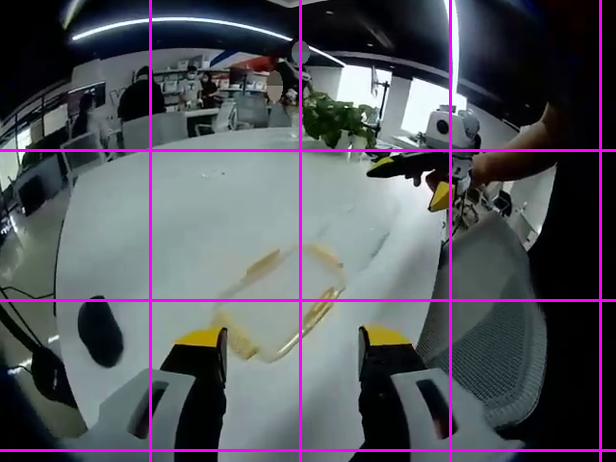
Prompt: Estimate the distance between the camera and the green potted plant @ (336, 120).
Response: Approx. 774 millimeters.

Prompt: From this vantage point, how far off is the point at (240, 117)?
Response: Approx. 2409 millimeters.

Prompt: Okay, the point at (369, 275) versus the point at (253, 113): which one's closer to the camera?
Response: The point at (369, 275).

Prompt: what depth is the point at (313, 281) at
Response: Approx. 284 millimeters.

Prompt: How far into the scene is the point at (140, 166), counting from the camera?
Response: Approx. 541 millimeters.

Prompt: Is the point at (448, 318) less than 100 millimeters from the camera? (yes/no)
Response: No.

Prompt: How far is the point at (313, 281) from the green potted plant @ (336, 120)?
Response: Approx. 748 millimeters.

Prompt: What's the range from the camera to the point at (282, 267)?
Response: Approx. 297 millimeters.

